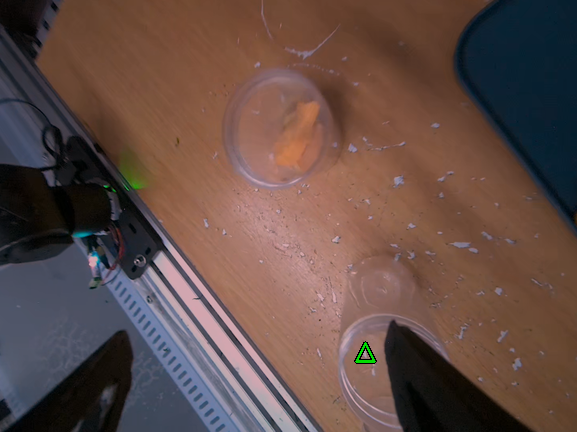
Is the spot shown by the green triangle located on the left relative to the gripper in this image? No.
